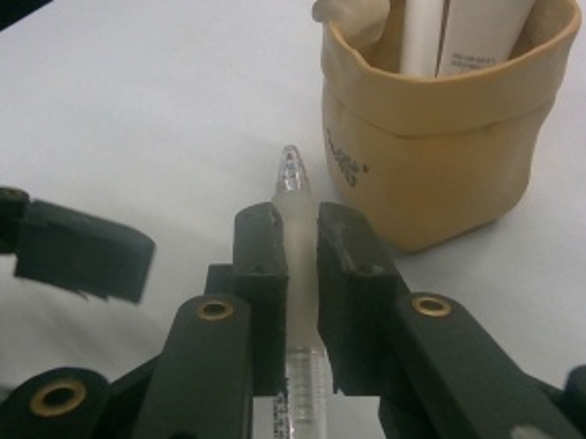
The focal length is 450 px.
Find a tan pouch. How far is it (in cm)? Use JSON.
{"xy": [429, 137], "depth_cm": 12.6}
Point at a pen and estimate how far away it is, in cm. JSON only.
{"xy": [299, 403], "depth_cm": 7.9}
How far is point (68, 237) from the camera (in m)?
0.130
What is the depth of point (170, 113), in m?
0.267
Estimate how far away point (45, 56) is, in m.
0.355
